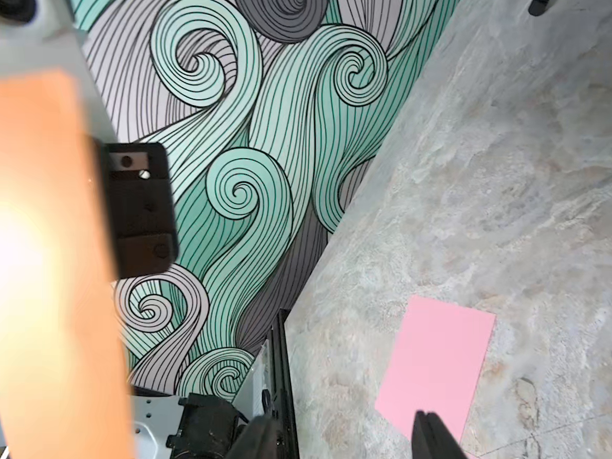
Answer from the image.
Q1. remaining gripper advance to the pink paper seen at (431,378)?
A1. 6.8 inches

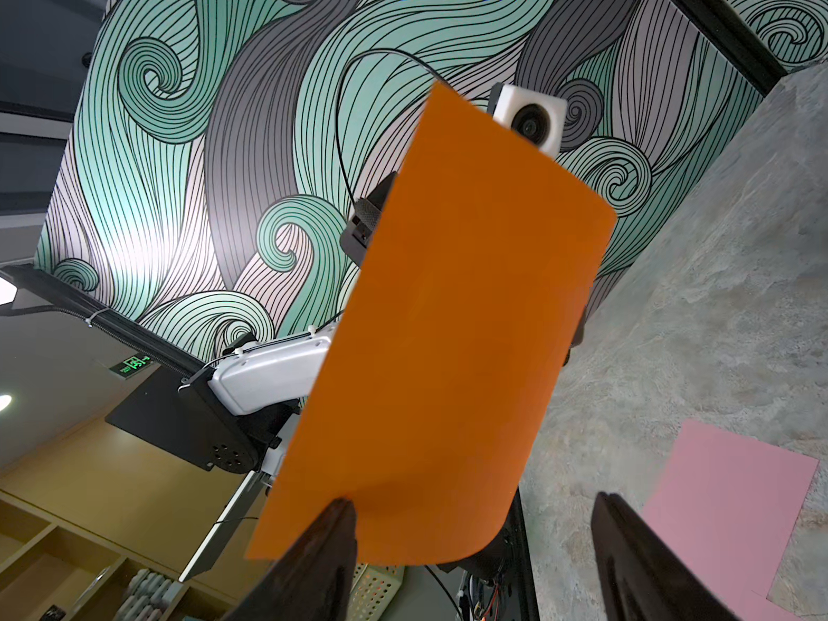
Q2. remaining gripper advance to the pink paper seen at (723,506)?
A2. 5.4 inches

